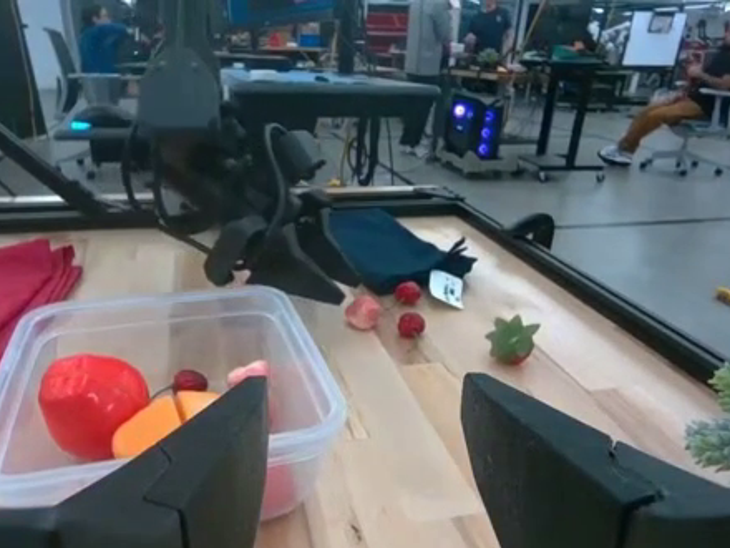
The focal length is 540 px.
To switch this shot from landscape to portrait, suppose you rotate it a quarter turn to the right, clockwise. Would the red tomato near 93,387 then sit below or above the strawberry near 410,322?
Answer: Above.
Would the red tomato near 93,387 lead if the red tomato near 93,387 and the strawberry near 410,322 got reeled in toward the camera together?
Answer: Yes.
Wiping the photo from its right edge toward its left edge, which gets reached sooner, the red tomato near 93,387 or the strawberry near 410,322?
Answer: The strawberry.
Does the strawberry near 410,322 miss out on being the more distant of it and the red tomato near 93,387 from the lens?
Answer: No.
